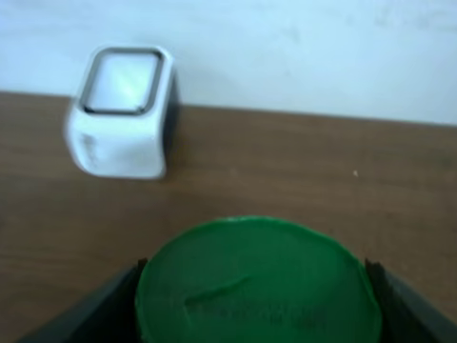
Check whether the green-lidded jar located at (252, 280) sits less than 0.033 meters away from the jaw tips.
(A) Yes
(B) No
A
